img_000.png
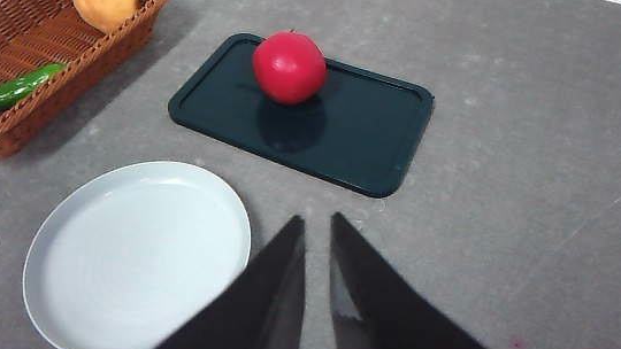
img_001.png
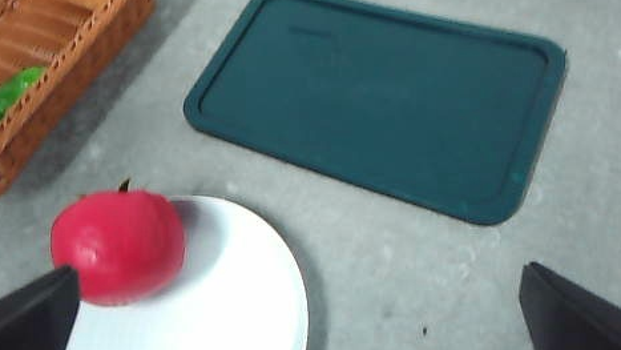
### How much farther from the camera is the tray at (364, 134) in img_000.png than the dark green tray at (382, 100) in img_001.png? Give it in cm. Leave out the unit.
9.1

